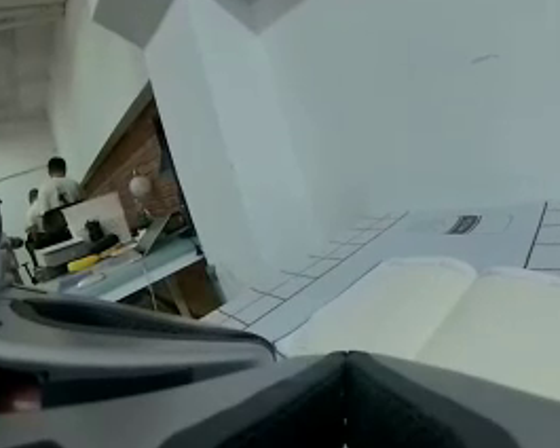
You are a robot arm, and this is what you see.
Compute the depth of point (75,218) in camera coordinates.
173.0 centimeters.

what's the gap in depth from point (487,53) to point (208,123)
40.4 centimeters.

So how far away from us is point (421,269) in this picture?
41.6 centimeters.

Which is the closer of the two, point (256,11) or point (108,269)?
Point (256,11).

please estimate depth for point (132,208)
226.5 centimeters.

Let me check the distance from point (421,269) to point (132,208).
224.4 centimeters.

